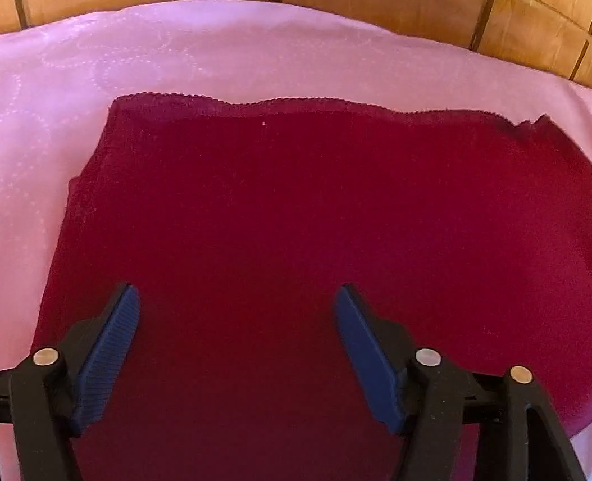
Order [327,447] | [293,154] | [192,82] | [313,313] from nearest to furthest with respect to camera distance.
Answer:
[327,447] < [313,313] < [293,154] < [192,82]

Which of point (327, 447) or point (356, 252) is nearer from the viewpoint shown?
point (327, 447)

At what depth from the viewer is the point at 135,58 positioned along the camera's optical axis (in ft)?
0.899

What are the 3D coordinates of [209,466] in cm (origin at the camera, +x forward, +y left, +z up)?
(11.2, 2.9, -9.0)

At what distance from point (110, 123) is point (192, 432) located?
0.602 ft

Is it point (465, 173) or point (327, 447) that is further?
point (465, 173)

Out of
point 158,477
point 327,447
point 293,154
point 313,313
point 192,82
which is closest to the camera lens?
point 158,477

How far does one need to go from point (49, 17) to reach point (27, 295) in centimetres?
46.1

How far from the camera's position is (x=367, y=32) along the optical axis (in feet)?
1.344

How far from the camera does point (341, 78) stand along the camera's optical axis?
0.996ft

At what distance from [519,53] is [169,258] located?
75.8 centimetres

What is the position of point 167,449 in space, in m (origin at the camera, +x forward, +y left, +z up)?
(0.112, 0.046, -0.084)

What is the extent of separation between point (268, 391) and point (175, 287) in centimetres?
6.0

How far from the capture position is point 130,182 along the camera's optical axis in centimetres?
16.6

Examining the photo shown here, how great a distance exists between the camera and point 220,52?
0.983 feet

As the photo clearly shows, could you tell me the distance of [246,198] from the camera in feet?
0.574

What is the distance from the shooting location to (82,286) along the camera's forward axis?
0.133 metres

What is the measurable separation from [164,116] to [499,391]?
21.9 cm

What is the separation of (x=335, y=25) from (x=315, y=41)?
0.086 metres

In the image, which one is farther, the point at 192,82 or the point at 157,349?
the point at 192,82

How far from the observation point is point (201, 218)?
0.541 ft

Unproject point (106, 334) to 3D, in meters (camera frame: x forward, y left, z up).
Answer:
(0.084, 0.052, -0.028)

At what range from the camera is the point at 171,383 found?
126 millimetres
